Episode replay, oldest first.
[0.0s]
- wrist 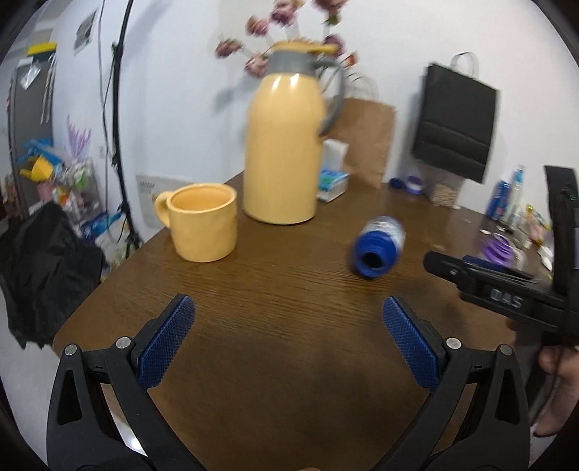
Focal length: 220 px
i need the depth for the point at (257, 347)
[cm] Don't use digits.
Nineteen centimetres.
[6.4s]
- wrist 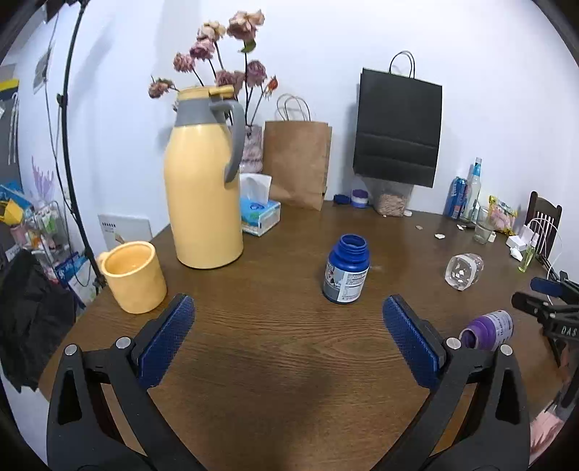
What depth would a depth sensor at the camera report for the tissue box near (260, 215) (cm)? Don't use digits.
Forty-eight centimetres.
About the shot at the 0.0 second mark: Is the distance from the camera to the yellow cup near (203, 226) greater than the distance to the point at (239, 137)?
No.
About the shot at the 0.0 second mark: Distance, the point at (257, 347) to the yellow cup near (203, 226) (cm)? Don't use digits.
Fifteen centimetres.
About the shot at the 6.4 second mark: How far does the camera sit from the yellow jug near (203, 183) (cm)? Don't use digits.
Thirty-two centimetres.
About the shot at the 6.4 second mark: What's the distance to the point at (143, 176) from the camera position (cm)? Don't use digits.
Seventy-nine centimetres.
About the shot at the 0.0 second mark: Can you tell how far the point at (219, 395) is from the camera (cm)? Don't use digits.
Fourteen centimetres.
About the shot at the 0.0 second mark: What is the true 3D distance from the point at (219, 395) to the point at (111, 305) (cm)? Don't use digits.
Sixteen centimetres.
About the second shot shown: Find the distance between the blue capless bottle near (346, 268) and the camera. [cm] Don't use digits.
Thirty centimetres.
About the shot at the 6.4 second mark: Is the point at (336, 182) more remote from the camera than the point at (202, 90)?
Yes.
